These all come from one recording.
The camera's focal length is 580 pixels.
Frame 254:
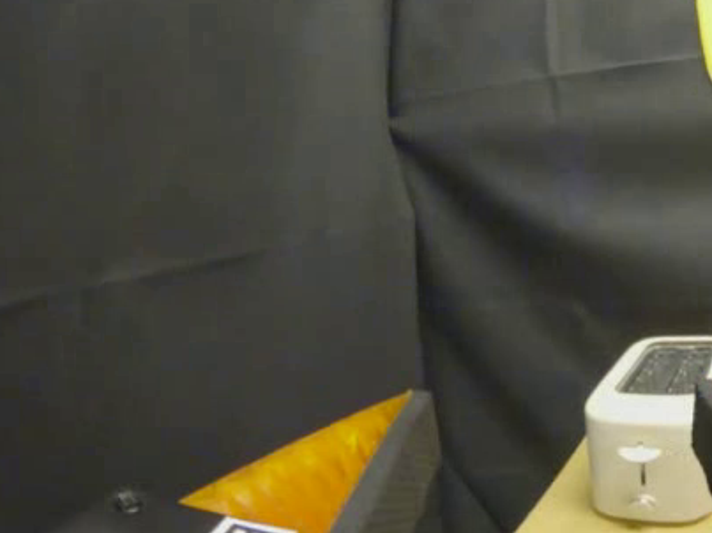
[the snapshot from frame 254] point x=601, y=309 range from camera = 83 centimetres
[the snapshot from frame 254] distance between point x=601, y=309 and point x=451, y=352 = 29 centimetres
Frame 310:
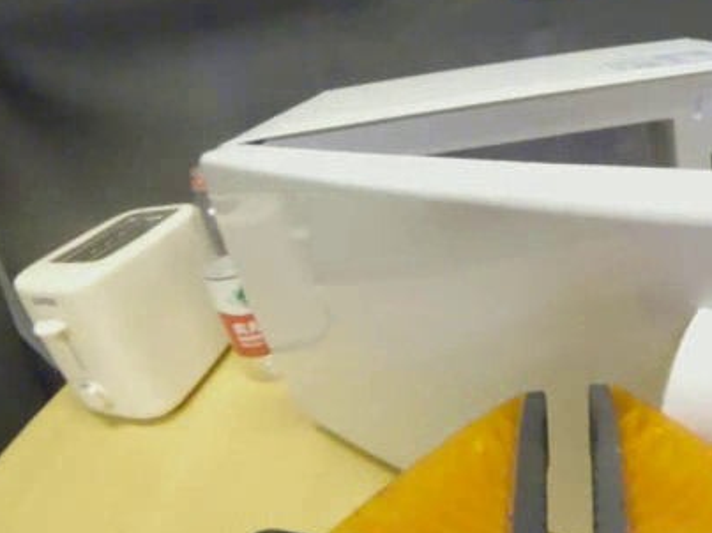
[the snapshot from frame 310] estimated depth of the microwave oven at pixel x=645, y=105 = 32 centimetres
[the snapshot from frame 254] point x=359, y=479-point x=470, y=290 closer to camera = point x=359, y=479
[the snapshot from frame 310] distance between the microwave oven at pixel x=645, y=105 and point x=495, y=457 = 31 centimetres
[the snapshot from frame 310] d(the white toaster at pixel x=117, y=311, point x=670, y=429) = 51 centimetres
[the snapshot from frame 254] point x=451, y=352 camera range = 101 centimetres
